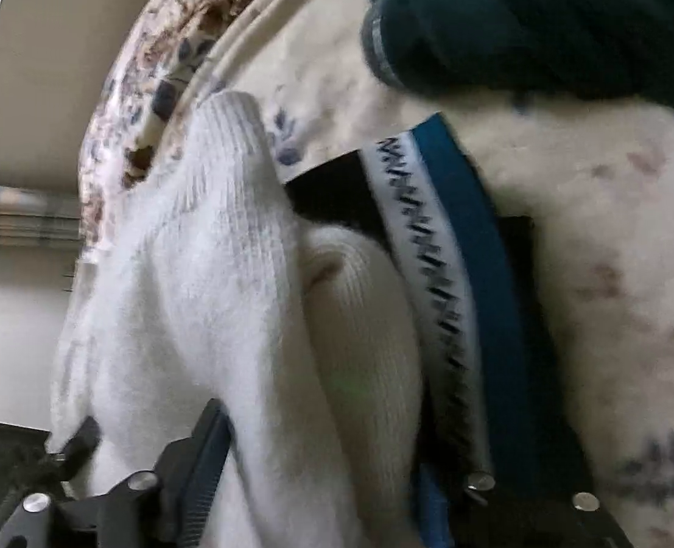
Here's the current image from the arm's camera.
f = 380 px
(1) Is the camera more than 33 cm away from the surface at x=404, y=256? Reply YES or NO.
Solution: NO
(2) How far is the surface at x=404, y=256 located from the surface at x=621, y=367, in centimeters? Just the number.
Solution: 10.9
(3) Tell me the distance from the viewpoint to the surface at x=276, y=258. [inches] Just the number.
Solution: 3.8
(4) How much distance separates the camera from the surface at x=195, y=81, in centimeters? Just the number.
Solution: 38.2
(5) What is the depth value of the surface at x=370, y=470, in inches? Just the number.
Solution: 3.5
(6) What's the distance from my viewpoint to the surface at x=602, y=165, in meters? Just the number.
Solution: 0.135
